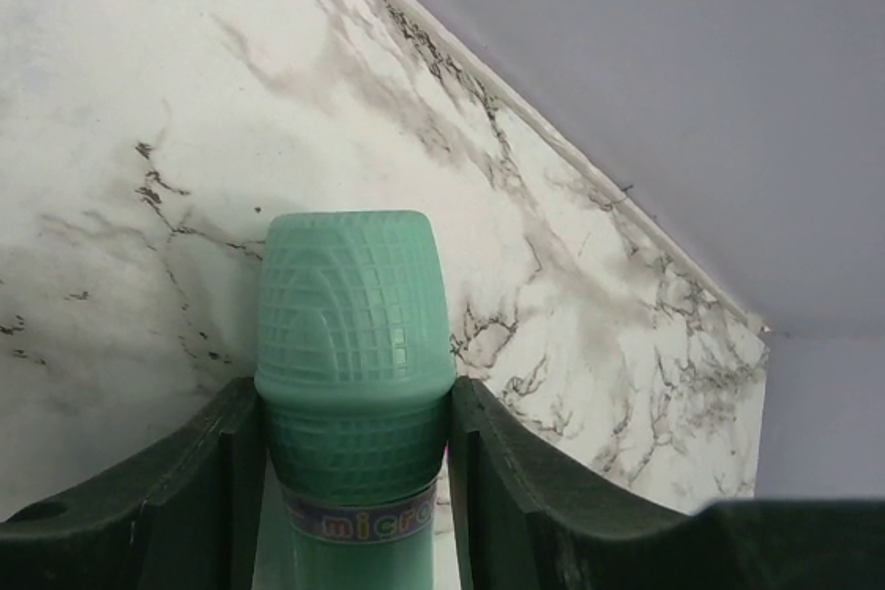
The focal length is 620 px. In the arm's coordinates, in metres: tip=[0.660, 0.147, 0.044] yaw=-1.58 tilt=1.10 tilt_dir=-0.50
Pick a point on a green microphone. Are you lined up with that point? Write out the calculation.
Green microphone: pixel (349, 339)
Spot straight below the gripper: (301, 387)
Error right in the picture ~ -0.027 m (measured in the arm's xy plane; from this camera angle, the point appears right of the landing spot)
Error up in the picture ~ 0.013 m
Picture right, in the arm's axes = (cos(yaw), sin(yaw)) = (cos(-1.58), sin(-1.58)) = (-0.009, -1.000)
Picture up, in the arm's axes = (-sin(yaw), cos(yaw)) = (1.000, -0.009)
Move = error right * picture right + error up * picture up = -0.027 * (-0.009, -1.000) + 0.013 * (1.000, -0.009) = (0.013, 0.027) m
Goal = tip + move = (0.660, 0.147) + (0.013, 0.027) = (0.673, 0.174) m
Length of the move = sqrt(0.013**2 + 0.027**2) = 0.030 m
Lined up (within 0.02 m)? 0.030 >= 0.02, so no
